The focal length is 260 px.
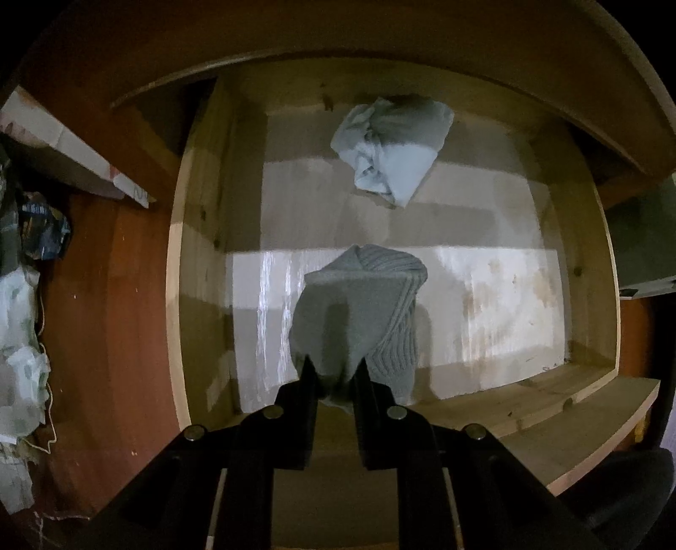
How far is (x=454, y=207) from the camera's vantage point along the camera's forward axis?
202mm

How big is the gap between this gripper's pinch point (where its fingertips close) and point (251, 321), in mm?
86

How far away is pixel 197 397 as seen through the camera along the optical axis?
0.131 meters

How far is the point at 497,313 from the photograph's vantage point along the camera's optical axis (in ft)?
0.634

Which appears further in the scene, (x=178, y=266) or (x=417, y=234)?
(x=417, y=234)

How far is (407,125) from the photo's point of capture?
0.537 feet

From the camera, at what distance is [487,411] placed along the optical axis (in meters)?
0.145

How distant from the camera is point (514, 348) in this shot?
0.623ft

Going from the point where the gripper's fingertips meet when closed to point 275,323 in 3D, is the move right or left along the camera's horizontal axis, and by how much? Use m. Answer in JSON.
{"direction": "left", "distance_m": 0.043}

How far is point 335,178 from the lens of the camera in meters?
0.202

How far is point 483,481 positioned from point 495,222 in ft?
0.736

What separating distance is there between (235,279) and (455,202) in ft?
0.646

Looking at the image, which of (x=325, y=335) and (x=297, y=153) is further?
(x=297, y=153)

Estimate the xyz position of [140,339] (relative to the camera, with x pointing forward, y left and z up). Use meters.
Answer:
(0.435, 0.414, -0.101)

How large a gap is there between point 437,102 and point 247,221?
0.623 feet

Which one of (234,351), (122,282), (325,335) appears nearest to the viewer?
(325,335)

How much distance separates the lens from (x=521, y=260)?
198mm

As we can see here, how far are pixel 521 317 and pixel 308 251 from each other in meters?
0.199

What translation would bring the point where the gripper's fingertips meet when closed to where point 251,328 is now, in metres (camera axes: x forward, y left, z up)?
(0.058, 0.062, 0.007)

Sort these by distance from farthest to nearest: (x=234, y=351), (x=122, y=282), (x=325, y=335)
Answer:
(x=122, y=282)
(x=234, y=351)
(x=325, y=335)

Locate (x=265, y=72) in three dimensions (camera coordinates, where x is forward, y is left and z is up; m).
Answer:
(0.151, 0.056, 0.180)

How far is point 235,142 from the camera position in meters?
0.198

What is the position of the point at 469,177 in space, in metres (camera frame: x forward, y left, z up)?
(0.205, -0.129, 0.108)

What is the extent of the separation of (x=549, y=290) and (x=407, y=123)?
0.208 meters

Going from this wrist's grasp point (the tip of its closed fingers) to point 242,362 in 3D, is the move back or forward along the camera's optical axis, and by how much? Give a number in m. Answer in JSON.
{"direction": "forward", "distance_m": 0.055}

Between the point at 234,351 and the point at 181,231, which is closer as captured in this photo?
the point at 181,231

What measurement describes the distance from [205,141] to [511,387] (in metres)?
0.315
